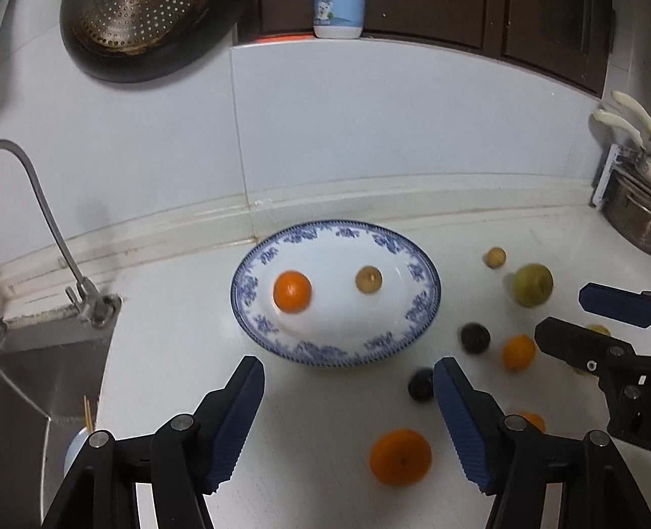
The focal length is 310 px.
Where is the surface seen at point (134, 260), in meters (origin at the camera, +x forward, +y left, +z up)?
(0.370, 0.265, 0.008)

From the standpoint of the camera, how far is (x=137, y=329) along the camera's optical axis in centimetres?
28.6

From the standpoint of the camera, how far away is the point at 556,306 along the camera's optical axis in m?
0.288

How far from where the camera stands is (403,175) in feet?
1.335

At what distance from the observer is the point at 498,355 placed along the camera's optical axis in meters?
0.248

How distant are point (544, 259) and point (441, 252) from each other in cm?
16.1

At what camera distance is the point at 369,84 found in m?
0.318

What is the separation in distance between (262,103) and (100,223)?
0.868ft

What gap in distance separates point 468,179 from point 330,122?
234mm

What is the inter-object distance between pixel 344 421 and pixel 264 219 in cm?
26.4

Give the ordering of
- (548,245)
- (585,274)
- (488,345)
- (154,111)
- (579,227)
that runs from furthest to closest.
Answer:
(579,227)
(548,245)
(585,274)
(154,111)
(488,345)

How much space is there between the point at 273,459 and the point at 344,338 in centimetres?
12.2

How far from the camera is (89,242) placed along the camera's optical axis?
340 mm

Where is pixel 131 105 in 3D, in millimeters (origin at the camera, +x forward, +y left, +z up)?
(265, 220, 180)

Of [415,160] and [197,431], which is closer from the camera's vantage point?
[197,431]

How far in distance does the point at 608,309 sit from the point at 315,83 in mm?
343

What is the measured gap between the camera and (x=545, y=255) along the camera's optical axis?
363 millimetres

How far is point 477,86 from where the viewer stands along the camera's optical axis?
1.099 feet

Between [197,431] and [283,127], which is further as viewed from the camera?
[283,127]

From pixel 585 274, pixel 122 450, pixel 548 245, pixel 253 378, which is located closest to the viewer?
pixel 122 450

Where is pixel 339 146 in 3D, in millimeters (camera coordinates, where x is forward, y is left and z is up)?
(364, -16, 146)

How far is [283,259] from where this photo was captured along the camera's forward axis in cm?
35.7

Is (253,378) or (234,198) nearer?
(253,378)
